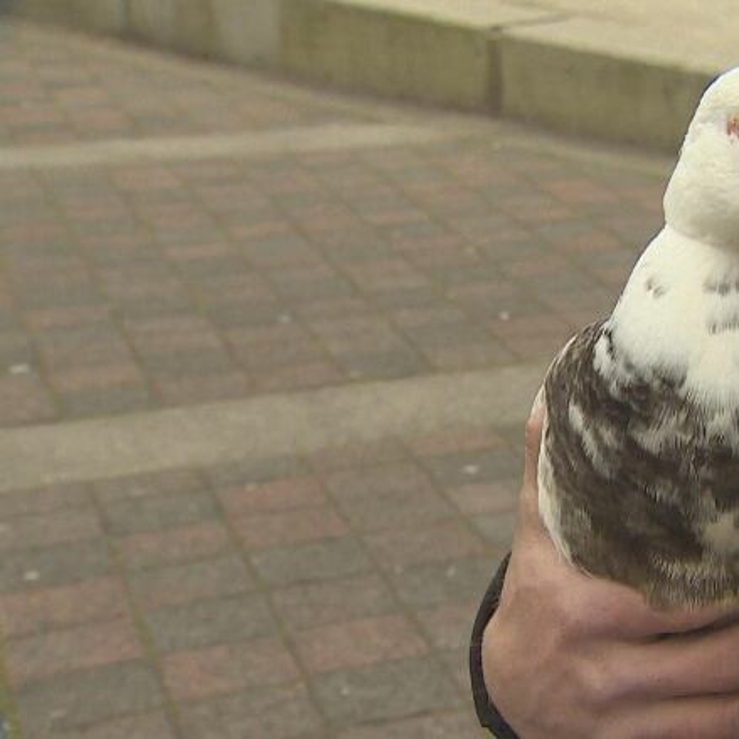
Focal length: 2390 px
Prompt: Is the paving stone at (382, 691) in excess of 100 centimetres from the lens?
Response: yes

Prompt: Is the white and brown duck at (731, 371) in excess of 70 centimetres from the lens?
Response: yes

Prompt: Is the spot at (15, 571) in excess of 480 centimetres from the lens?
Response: no

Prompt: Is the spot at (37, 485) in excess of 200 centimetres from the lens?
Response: yes

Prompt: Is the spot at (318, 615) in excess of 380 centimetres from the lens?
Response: no

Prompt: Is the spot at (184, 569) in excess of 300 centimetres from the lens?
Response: no

